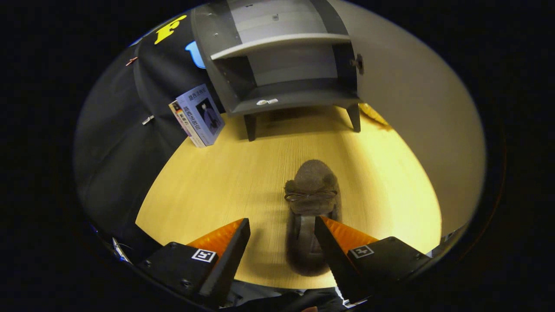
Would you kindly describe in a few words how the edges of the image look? Dark, with a rounded fisheye border
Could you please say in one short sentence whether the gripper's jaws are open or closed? The gripper's jaws are open.
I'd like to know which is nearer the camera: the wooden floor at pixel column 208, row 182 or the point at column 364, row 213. point at column 364, row 213
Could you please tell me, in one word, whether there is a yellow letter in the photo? Yes
